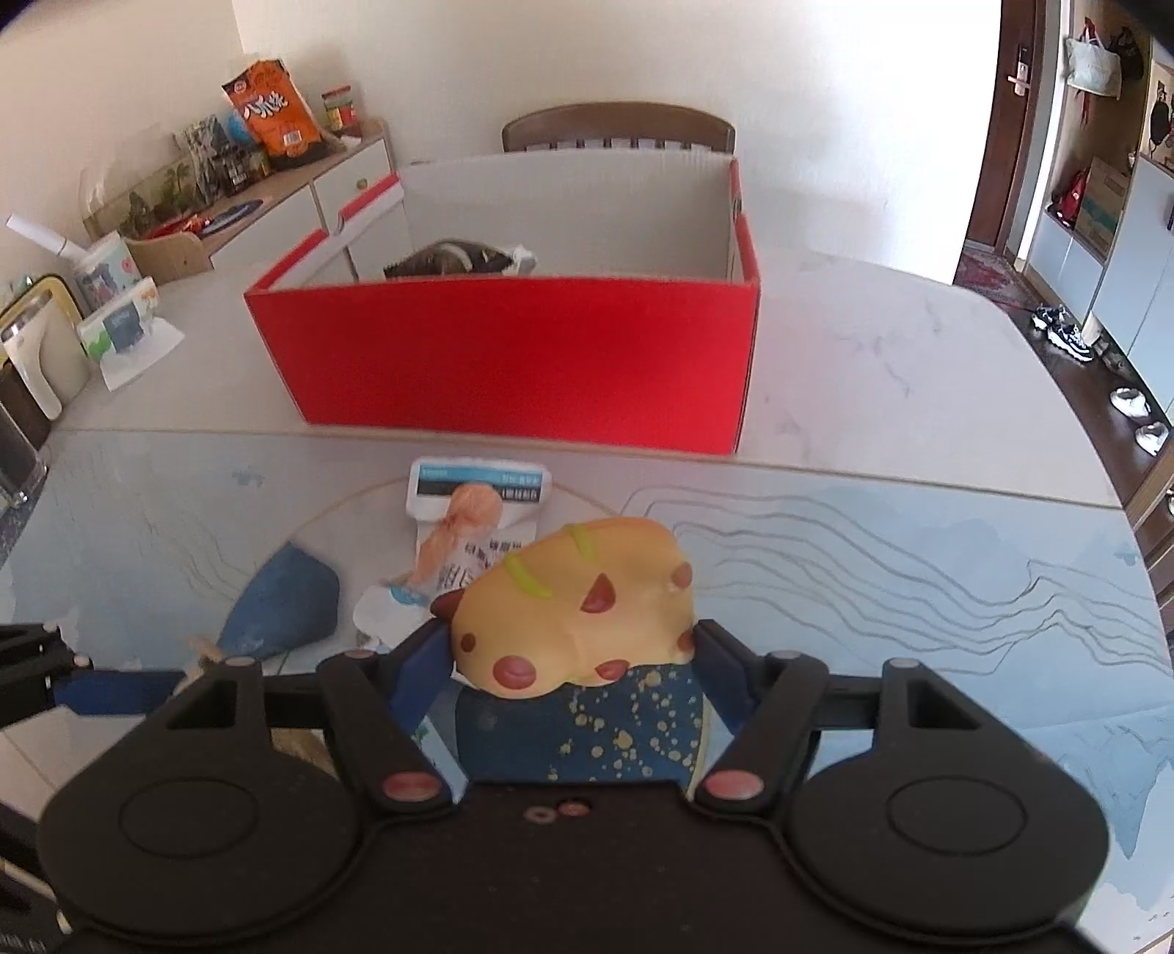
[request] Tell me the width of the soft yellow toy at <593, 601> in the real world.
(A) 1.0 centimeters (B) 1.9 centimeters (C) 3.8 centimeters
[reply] C
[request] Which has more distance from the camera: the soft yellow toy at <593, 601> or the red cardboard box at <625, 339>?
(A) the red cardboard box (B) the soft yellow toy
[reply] A
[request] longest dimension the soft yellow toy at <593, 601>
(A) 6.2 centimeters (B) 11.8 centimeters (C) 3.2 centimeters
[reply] A
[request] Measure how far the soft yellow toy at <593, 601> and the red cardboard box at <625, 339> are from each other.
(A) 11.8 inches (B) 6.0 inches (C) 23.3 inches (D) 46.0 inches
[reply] B
